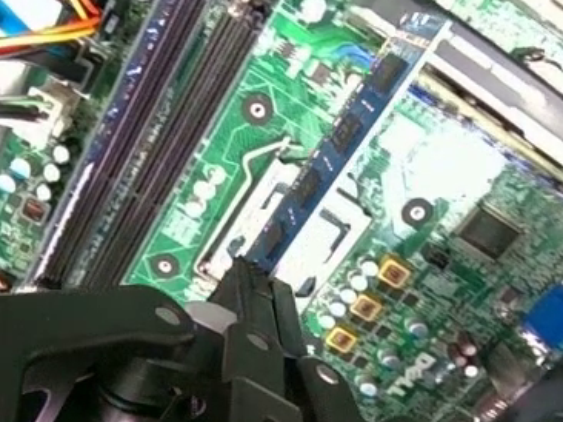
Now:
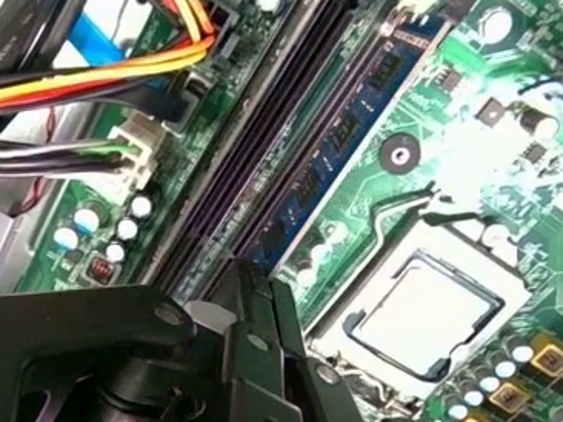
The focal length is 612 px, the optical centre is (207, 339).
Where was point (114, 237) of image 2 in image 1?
[42, 181]
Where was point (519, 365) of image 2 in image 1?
[371, 280]
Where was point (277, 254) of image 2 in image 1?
[173, 194]
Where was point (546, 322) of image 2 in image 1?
[391, 245]
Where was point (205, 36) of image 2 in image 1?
[91, 16]
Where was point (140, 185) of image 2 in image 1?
[56, 134]
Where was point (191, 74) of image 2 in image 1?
[91, 49]
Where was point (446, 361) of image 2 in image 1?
[313, 278]
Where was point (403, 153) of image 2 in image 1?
[260, 108]
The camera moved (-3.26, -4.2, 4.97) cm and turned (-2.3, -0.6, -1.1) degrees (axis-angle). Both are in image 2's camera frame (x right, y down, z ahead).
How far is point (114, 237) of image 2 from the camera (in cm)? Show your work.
Same point in image 1: (42, 181)
Lens distortion: small
Without the rotation = (42, 181) rotated by (2.3, 0.6, 1.1) degrees = (50, 152)
Disparity in y = 152 - 237 = -85 px
Pixels from centre = 152 - 339 = -187 px
Depth = (focal length · move down - pixels from centre · move ahead) / disparity = (612 · (-4.2) - (-187) · 4.97) / (-85) = (-2570.4 - (-929.39)) / (-85) = -1641.01 / (-85) = 19.3 cm
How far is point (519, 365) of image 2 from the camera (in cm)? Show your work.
Same point in image 1: (371, 280)
Lens distortion: small
Without the rotation = (371, 280) rotated by (2.3, 0.6, 1.1) degrees = (380, 258)
Disparity in x = 380 - 519 = -139 px
Pixels from centre = 380 - 207 = 173 px
Depth = (focal length · move right - pixels from centre · move ahead) / disparity = (612 · (-3.26) - 173 · 4.97) / (-139) = (-1995.12 - 859.81) / (-139) = -2854.93 / (-139) = 20.5 cm
